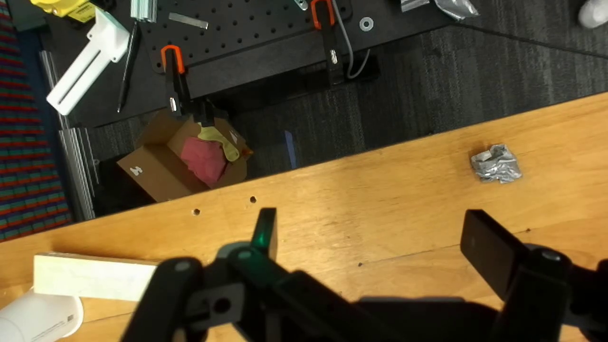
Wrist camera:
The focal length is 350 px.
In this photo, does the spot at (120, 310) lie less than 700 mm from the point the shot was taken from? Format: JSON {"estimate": true}
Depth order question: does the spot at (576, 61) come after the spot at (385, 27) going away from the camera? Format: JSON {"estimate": true}
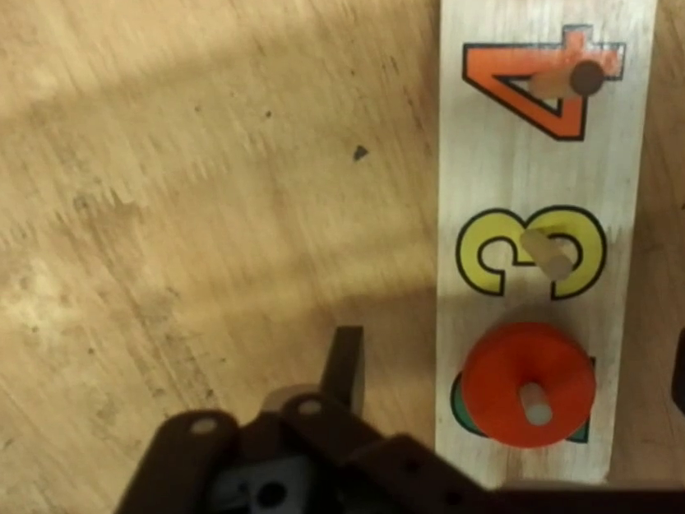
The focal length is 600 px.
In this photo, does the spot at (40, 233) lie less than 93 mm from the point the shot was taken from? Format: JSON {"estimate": false}
